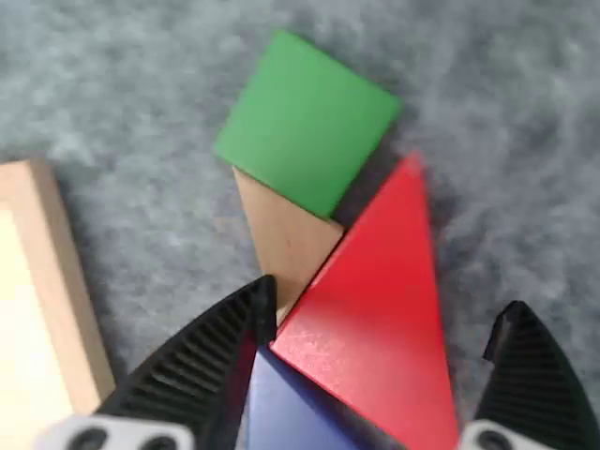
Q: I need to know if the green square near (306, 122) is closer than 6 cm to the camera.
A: no
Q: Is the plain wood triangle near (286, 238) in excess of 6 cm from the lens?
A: yes
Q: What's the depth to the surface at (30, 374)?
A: 13.8 cm
